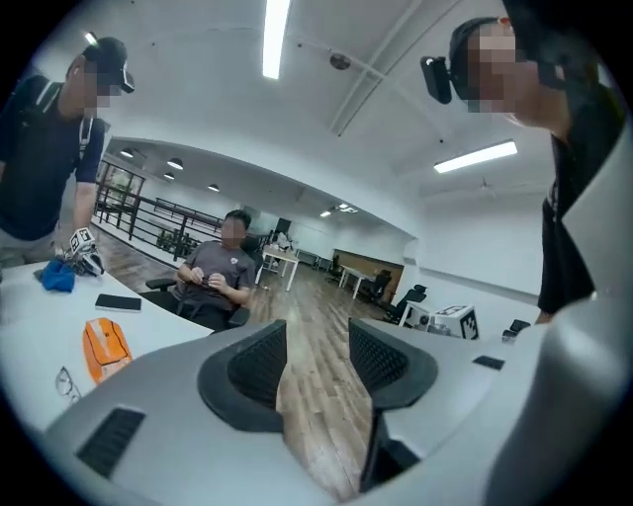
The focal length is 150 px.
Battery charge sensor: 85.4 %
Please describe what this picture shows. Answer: A fisheye view shows an office-like room with three people, one of them seated, along with white tables, dark chairs and several small items on a table at the left.
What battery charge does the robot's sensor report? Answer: The sensor reports a battery charge of 85.4 %.
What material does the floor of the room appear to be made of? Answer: Wood or wood-look planks
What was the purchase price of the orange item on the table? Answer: The price of the orange item cannot be determined from the photograph.
Along the viewing direction, how far away is the office chair seen at 239,317, in feet? Digits only. Answer: 2.4
